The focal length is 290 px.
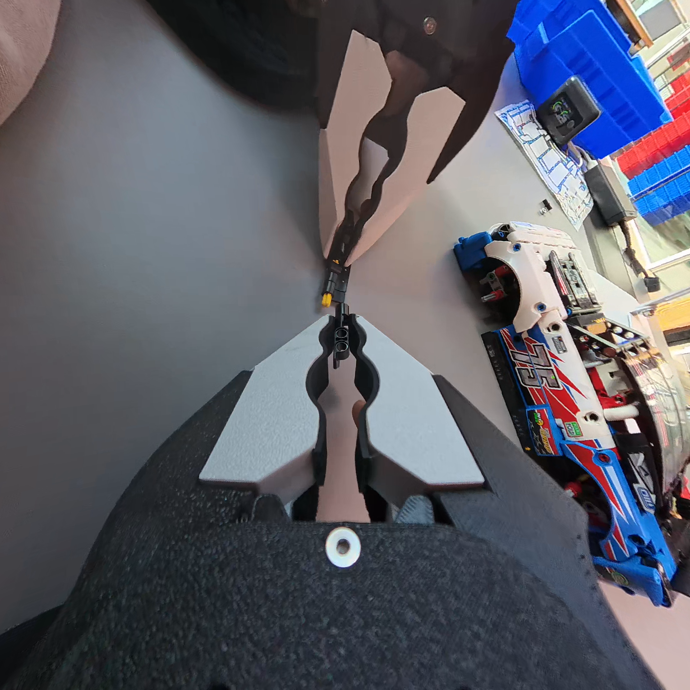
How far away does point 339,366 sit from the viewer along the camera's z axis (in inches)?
6.47

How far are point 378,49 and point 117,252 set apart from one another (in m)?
0.15

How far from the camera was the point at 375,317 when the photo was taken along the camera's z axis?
0.19 m

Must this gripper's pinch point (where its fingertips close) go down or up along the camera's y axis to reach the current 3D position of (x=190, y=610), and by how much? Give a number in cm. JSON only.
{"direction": "down", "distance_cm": 5.3}

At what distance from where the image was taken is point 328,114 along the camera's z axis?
14.3 cm

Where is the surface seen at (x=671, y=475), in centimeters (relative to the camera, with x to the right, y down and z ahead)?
(20.7, 8.3, 18.3)

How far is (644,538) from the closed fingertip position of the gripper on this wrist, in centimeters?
22.3

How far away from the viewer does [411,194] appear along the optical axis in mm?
162

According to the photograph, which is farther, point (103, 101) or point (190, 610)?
point (103, 101)

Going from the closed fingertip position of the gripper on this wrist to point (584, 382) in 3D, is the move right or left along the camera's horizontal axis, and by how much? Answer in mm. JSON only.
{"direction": "right", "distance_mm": 163}

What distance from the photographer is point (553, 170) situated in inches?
17.32

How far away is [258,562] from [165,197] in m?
0.17

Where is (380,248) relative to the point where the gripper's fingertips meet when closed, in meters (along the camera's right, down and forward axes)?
(0.026, -0.055, 0.058)

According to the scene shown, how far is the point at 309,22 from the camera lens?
216 mm

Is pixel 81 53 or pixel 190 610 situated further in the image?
pixel 81 53

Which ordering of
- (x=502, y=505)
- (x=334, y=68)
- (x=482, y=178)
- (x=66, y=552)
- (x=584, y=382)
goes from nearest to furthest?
(x=502, y=505), (x=66, y=552), (x=334, y=68), (x=584, y=382), (x=482, y=178)

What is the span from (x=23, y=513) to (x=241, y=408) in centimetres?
8.3

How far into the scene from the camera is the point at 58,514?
3.80 inches

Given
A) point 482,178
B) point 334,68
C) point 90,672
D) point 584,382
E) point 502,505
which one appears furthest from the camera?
point 482,178

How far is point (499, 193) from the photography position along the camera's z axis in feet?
1.09

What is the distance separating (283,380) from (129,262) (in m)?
0.10

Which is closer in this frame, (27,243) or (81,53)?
(27,243)

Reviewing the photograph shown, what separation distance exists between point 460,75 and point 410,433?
0.578 ft

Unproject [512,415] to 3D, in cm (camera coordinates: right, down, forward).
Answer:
(12.8, 5.4, 22.1)

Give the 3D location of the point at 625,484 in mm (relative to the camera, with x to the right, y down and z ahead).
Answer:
(175, 87, 181)

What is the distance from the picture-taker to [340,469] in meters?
0.15

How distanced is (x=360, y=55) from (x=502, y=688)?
8.10 inches
